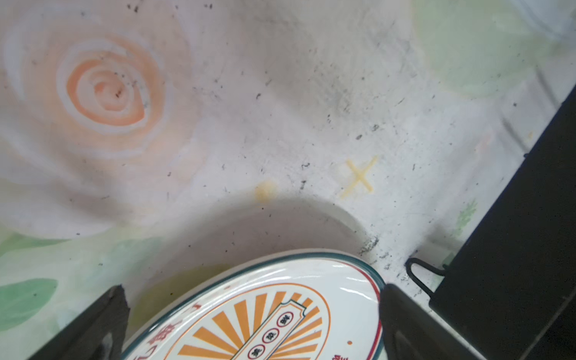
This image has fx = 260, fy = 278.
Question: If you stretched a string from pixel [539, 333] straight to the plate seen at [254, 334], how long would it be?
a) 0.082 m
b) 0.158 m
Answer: b)

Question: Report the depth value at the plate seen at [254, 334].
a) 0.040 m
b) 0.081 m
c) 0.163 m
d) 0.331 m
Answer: c)

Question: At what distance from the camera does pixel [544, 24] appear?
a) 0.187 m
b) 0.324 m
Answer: a)

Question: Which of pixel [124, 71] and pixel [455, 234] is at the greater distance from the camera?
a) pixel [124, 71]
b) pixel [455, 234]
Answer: b)

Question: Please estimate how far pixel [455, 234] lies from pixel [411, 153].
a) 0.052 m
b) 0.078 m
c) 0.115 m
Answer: c)

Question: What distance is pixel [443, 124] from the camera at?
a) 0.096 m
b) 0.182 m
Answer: b)

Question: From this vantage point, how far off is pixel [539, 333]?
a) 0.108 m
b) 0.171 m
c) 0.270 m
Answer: b)

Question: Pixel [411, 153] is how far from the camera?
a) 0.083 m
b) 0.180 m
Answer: b)

